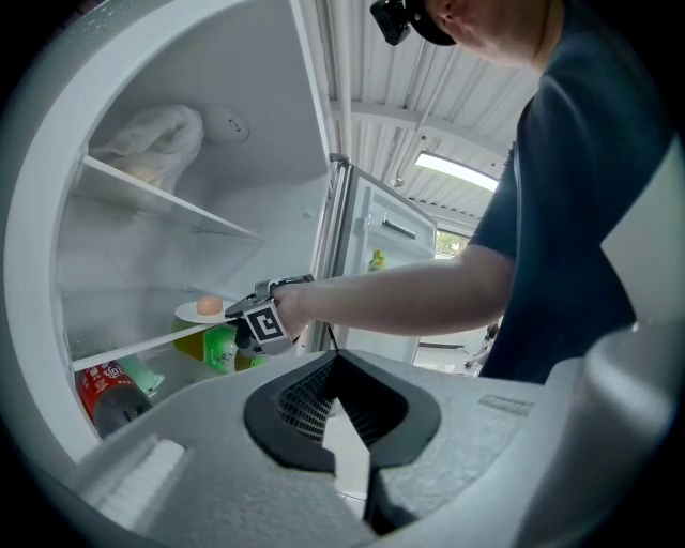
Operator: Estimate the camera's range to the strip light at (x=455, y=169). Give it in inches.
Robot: 52 in
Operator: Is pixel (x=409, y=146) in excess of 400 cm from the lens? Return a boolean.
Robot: False
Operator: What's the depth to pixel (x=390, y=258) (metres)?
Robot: 0.50 m
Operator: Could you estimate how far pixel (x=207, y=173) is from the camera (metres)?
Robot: 0.36 m
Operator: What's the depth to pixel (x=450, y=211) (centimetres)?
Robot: 266 cm
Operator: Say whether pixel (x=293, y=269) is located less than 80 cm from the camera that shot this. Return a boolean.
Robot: True
